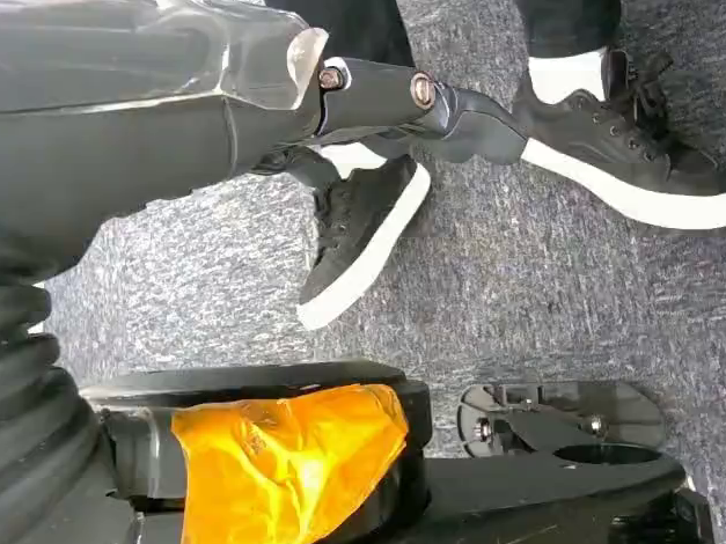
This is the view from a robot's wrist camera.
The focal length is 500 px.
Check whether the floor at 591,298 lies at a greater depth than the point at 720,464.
Yes
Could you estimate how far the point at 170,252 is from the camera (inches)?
39.8 in
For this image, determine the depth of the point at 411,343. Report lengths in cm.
74.6 cm
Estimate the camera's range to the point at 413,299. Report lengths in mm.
761 mm
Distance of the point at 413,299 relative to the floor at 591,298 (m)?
0.250 m
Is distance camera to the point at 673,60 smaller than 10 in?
No
